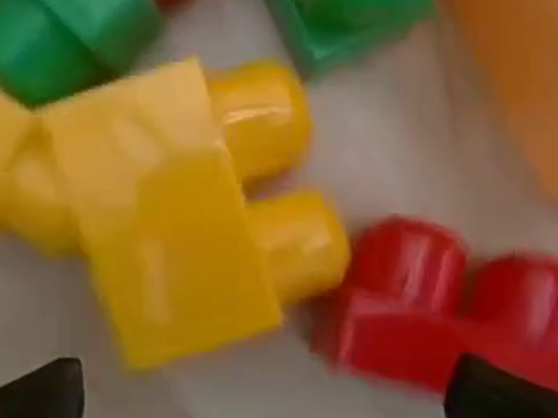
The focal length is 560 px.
Of the yellow block at (161, 224) or the red block at (462, 317), which one would someone be wrong to call the one on the right in this photo? The yellow block.
From the camera's view, to catch the yellow block at (161, 224) before it topples sideways into the red block at (462, 317), put the support on its left or right side? Right.
